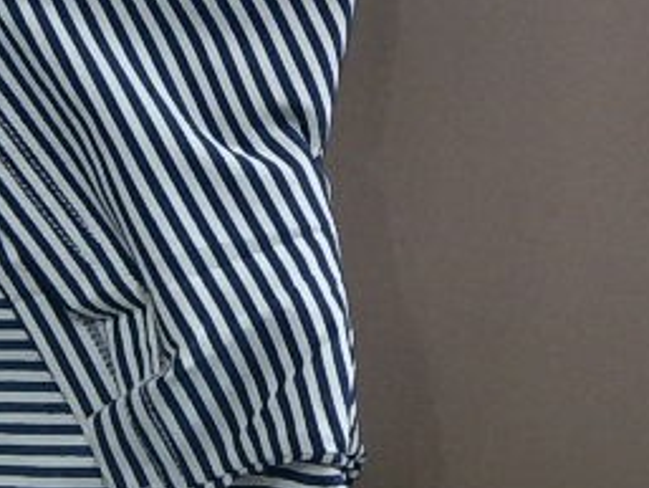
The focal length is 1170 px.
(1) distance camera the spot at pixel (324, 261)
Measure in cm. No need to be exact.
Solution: The depth is 33 centimeters.
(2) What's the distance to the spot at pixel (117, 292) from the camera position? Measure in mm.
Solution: I'd say 342 millimeters.
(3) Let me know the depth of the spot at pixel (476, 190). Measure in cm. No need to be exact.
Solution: It's roughly 34 centimeters from the lens.
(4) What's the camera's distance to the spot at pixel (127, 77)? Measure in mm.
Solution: The spot at pixel (127, 77) sits about 341 millimeters away.
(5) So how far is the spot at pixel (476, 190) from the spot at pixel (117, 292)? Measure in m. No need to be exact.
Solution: Straight line: 0.11 meters.
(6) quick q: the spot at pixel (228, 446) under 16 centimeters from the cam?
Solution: no
